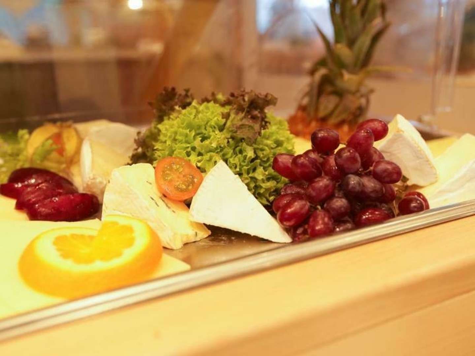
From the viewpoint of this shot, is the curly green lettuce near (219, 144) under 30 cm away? No.
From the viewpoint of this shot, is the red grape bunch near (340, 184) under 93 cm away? Yes.
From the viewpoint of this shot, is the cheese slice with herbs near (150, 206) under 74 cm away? Yes.
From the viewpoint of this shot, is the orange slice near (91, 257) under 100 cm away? Yes.
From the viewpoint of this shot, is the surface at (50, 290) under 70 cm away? Yes.
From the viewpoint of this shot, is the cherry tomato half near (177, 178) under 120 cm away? Yes.
